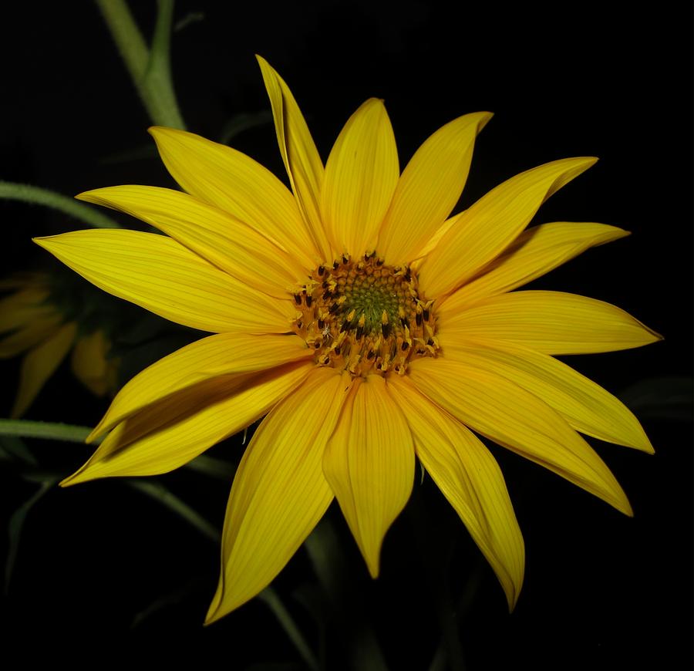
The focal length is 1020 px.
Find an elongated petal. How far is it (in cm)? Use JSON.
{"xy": [169, 281], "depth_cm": 12.9}
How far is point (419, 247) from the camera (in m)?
0.146
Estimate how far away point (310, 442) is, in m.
0.124
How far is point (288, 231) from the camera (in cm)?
14.0
